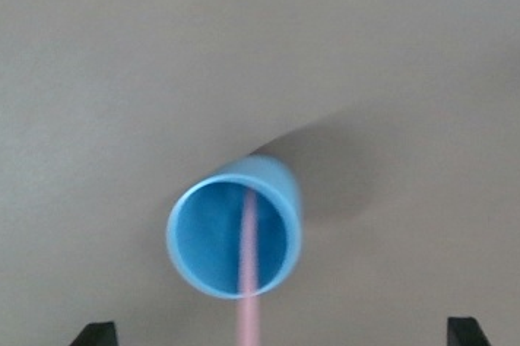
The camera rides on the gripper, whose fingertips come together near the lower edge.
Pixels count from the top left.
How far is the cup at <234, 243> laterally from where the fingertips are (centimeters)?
Best guess: 5.1cm to the left.

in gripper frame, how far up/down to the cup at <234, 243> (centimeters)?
It's 5.7cm down.

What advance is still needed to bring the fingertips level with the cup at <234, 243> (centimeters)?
Approximately 25.0cm.

